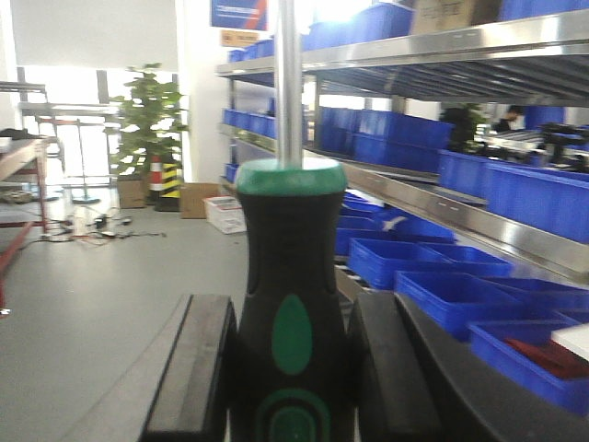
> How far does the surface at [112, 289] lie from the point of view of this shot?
Roughly 270.3 cm from the viewpoint.
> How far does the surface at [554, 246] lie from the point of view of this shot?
Roughly 114.8 cm from the viewpoint.
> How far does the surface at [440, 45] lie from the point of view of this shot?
Roughly 142.7 cm from the viewpoint.
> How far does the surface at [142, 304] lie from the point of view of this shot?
Roughly 254.0 cm from the viewpoint.
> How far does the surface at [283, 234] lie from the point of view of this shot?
Roughly 10.2 cm from the viewpoint.
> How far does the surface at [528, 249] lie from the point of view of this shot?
Roughly 121.4 cm from the viewpoint.
